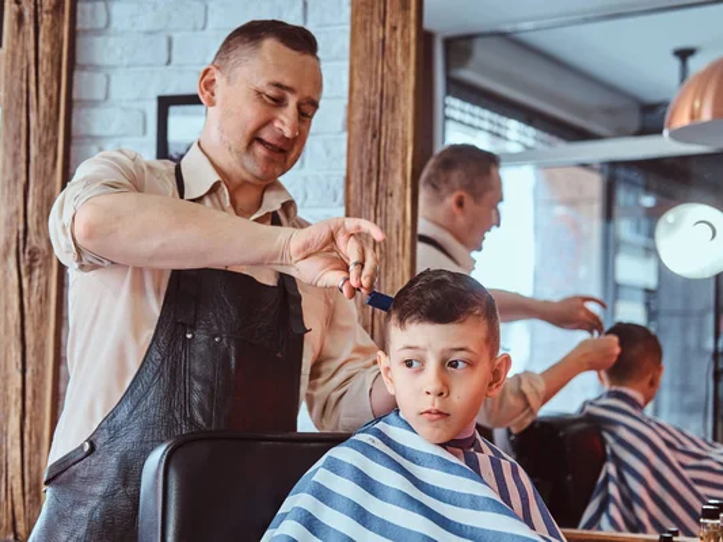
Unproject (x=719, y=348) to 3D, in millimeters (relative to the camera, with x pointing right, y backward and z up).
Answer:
(967, -2658, -211)

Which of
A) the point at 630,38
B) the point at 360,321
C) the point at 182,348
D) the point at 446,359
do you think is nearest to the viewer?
the point at 446,359

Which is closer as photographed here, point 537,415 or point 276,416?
point 276,416

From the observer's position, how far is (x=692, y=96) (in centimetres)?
262

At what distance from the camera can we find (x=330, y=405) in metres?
2.02

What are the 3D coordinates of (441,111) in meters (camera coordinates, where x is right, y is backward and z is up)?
(0.20, -2.51, 0.41)

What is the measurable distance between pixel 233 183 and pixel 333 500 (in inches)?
30.6

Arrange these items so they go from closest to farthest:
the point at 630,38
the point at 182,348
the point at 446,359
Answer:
the point at 446,359 < the point at 182,348 < the point at 630,38

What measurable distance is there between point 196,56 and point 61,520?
1139 mm

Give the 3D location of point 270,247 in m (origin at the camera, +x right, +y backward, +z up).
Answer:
(-0.15, -1.62, 0.04)

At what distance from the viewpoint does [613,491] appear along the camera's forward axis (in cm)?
247

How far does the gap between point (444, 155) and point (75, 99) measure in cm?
93

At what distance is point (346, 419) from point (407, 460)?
1.54ft

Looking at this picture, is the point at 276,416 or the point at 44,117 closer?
the point at 276,416

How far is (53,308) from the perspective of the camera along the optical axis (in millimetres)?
2356

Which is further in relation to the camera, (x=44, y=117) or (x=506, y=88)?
(x=506, y=88)

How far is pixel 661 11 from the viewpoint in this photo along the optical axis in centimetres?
271

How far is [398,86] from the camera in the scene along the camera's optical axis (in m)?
2.31

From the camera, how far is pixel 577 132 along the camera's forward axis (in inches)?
114

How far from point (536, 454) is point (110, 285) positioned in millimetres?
1223

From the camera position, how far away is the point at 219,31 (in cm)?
235

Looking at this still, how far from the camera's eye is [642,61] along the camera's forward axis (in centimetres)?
290

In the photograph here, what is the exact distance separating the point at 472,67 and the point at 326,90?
559 millimetres
